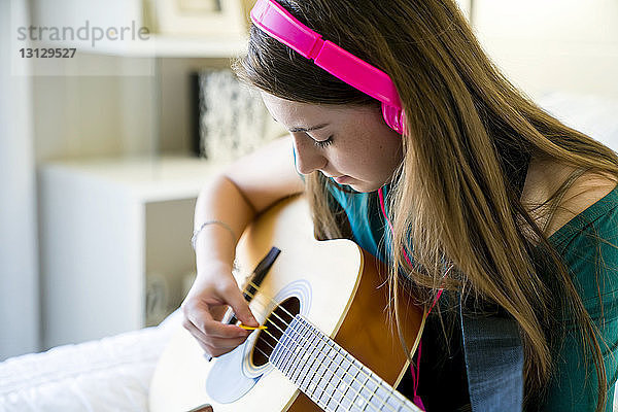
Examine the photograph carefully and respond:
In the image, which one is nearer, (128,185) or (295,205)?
(295,205)

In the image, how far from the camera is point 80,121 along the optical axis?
183 cm

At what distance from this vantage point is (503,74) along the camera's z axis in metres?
0.84

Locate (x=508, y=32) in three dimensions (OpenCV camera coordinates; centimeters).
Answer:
(50, -44, 181)

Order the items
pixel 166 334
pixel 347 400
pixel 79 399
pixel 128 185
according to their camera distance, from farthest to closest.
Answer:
pixel 128 185 > pixel 166 334 > pixel 79 399 > pixel 347 400

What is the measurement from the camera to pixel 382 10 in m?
0.75

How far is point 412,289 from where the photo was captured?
869mm

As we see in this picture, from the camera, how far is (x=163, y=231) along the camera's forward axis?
69.1 inches

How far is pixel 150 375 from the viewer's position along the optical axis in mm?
1167

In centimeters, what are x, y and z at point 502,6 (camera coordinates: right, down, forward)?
(49, -50, 181)

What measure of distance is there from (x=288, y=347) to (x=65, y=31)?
3.74 ft

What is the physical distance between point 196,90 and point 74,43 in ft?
1.16

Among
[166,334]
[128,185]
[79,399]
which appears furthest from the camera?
[128,185]

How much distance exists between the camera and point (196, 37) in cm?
171

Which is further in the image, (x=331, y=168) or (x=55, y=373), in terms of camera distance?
(x=55, y=373)

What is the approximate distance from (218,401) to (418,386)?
0.27m

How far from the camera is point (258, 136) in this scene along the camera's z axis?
1914mm

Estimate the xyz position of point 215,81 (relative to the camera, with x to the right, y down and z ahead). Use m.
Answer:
(-0.25, -0.33, 1.89)

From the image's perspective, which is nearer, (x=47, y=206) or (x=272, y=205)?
(x=272, y=205)

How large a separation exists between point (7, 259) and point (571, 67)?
1425 millimetres

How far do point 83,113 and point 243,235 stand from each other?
81 centimetres

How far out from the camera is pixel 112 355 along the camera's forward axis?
120cm

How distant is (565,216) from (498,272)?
0.35 feet
